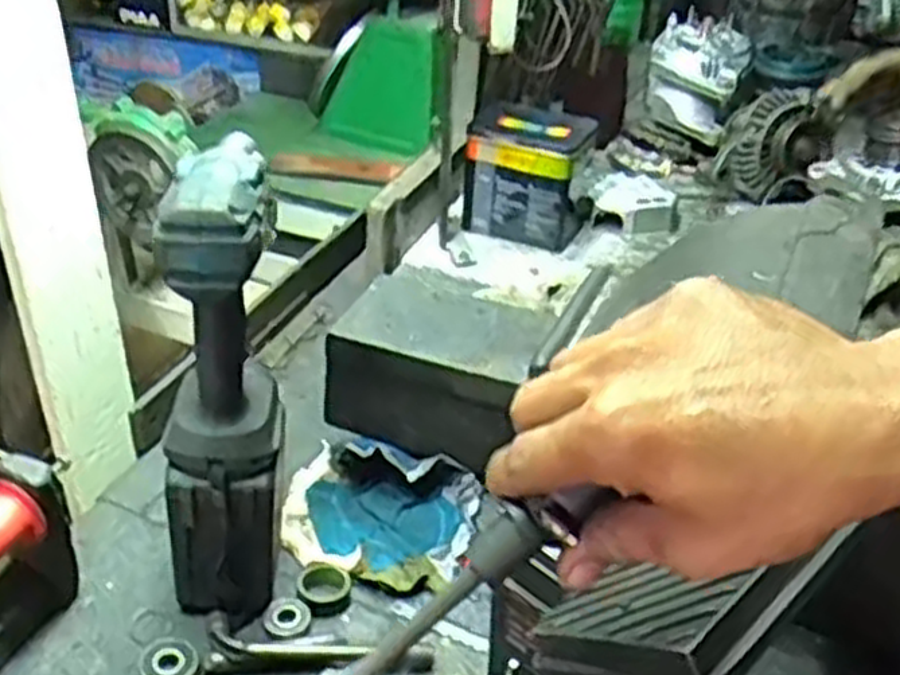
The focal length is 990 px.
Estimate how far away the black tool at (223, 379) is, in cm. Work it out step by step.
Opposite edges: (214, 146), (236, 626)
True span across the view ≈ 32.9 cm
Apparent span = √((236 − 214)² + (626 − 146)²) = 481 px
Distance from the camera = focal length × true span / apparent span = 990 × 32.9 / 481 = 67.7 cm
